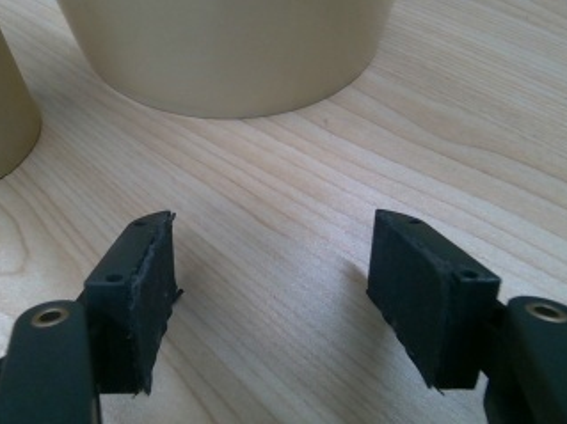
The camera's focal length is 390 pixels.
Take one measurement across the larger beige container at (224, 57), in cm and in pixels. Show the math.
Real size ≈ 10.9 cm
Opposite edges: (87, 57), (372, 57)
Size in the image = 372 − 87 = 285 px
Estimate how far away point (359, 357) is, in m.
0.099
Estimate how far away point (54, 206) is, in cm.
12.2
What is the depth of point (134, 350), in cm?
6.5
